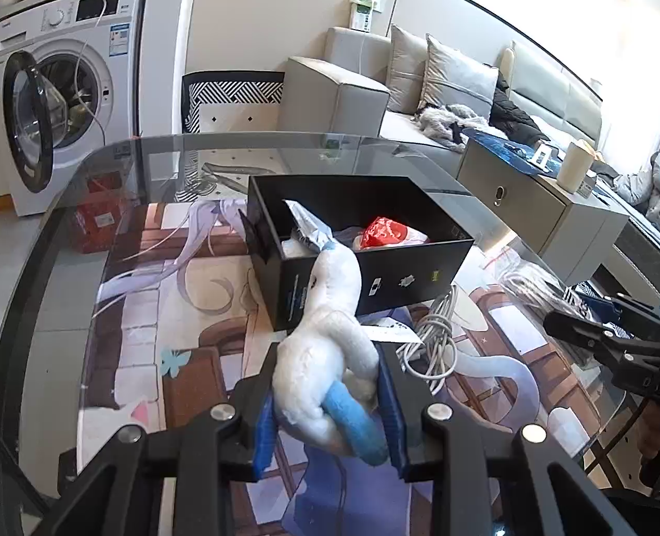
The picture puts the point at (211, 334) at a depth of 22.8 centimeters.
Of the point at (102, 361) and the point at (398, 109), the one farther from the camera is the point at (398, 109).
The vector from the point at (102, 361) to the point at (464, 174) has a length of 104.5 centimeters.
